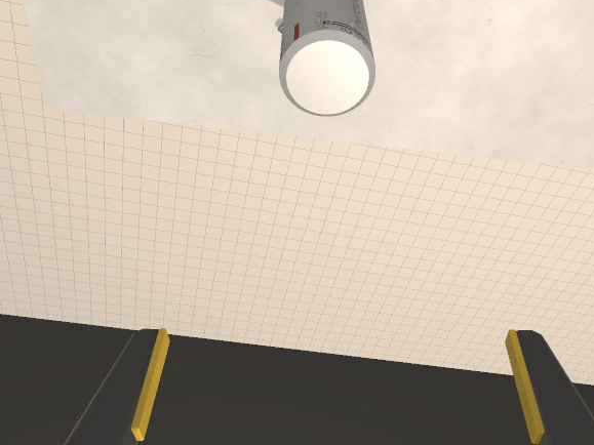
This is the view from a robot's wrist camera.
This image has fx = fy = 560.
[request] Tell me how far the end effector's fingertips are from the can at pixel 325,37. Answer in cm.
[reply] About 19.9 cm.
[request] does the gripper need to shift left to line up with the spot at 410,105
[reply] no
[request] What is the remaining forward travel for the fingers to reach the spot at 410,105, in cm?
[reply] That'd be 33.4 cm.
